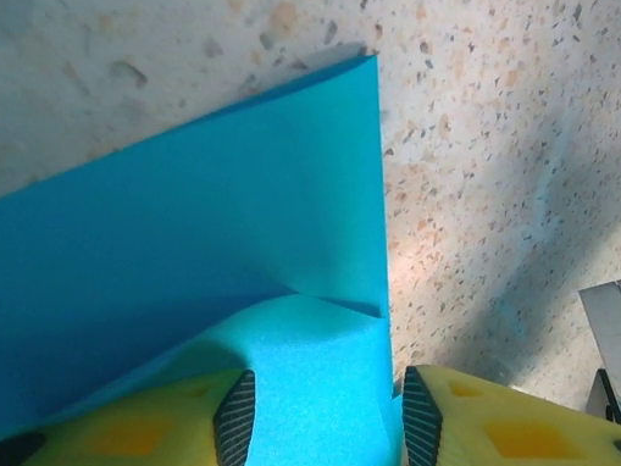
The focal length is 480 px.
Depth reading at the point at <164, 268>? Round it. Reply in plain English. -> From where the picture was taken, the point at <164, 268> is about 7 centimeters away.
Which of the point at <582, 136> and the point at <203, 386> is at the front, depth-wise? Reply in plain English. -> Between the point at <582, 136> and the point at <203, 386>, the one more in the foreground is the point at <203, 386>.
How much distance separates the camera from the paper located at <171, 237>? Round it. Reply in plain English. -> The camera's distance to the paper located at <171, 237> comes out to 7 centimeters.
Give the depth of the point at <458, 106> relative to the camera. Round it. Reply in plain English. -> The camera is separated from the point at <458, 106> by 10 centimeters.
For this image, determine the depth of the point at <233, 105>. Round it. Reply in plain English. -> The estimated depth of the point at <233, 105> from the camera is 7 centimeters.
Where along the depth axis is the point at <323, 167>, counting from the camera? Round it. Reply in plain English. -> In camera coordinates, the point at <323, 167> has a depth of 8 centimeters.
